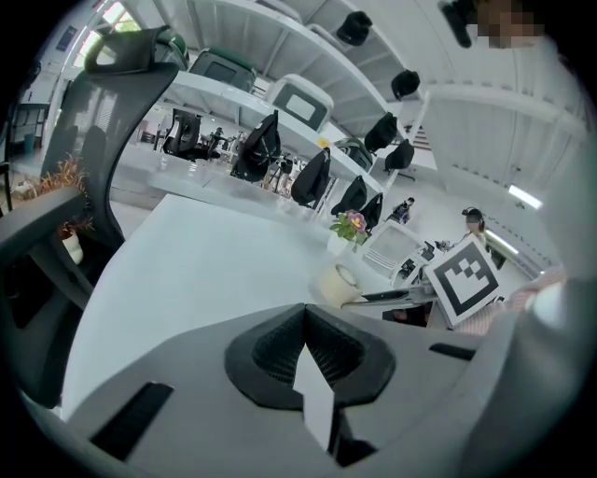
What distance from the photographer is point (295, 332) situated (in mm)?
90

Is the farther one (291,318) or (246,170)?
(246,170)

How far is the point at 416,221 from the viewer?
3.296 m

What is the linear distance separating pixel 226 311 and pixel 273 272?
11.3 centimetres

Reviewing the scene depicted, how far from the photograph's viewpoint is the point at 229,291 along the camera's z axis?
0.162 metres

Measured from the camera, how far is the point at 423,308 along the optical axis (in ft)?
0.370

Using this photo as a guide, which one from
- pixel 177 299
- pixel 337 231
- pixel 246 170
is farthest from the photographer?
pixel 246 170

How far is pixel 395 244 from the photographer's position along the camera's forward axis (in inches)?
39.74

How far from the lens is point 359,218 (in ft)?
1.359

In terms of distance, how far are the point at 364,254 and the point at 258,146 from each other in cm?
106.5

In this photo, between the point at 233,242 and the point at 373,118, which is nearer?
the point at 233,242

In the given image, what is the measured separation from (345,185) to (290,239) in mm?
1072

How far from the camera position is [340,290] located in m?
0.189

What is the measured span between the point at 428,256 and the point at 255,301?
384.7cm

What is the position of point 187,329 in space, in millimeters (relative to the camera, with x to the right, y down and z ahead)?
(-107, 87, 98)

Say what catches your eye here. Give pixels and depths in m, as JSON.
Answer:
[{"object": "fan", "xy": [337, 284], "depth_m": 0.193}]

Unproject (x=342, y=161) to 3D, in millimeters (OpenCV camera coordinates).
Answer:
(206, -375, 636)

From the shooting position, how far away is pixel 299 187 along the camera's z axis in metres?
0.570
